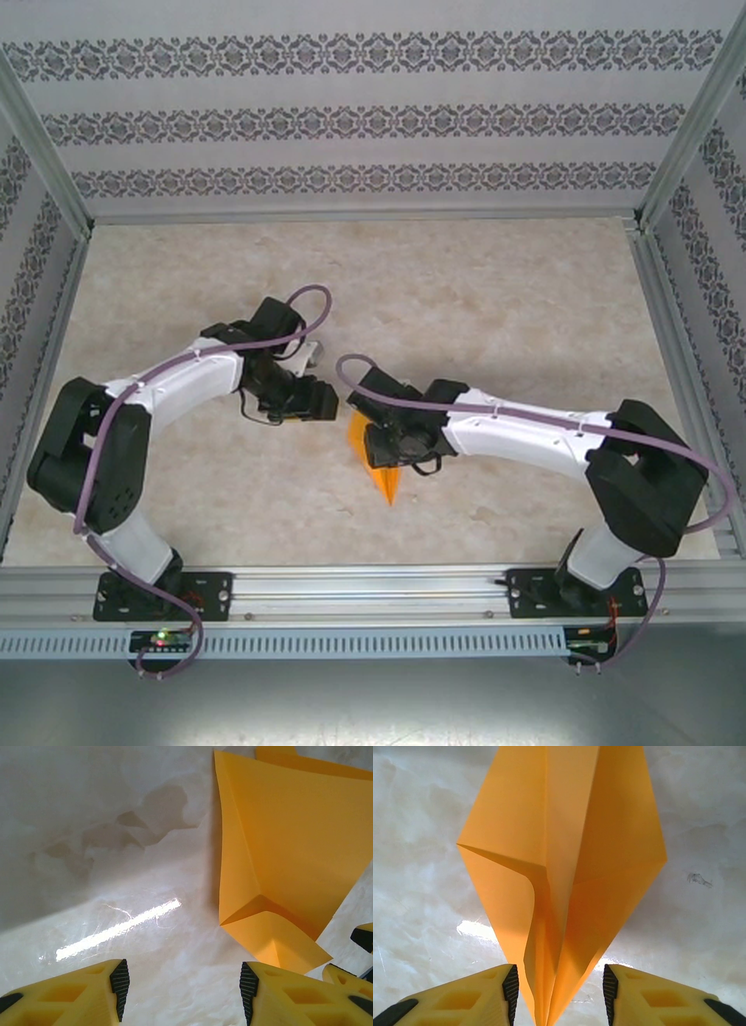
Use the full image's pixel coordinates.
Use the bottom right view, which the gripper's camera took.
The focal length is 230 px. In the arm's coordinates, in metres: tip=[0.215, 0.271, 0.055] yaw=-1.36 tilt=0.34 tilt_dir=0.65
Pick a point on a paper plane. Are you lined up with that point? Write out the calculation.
Paper plane: at (565, 863)
Where the gripper would land: (567, 950)
Error right in the image ≈ -0.002 m
Error up in the image ≈ 0.044 m
Image right, in the arm's axes = (cos(yaw), sin(yaw)) = (cos(-1.36), sin(-1.36)) = (0.209, -0.978)
Image up, in the arm's axes = (-sin(yaw), cos(yaw)) = (0.978, 0.209)
Move = error right * image right + error up * image up = -0.002 * (0.209, -0.978) + 0.044 * (0.978, 0.209) = (0.043, 0.011) m
New position = tip + move = (0.215, 0.271) + (0.043, 0.011) = (0.258, 0.282) m
Length of the move = sqrt(0.043^2 + 0.011^2) = 0.044 m
Lined up (within 0.02 m)? 0.044 >= 0.02, so no
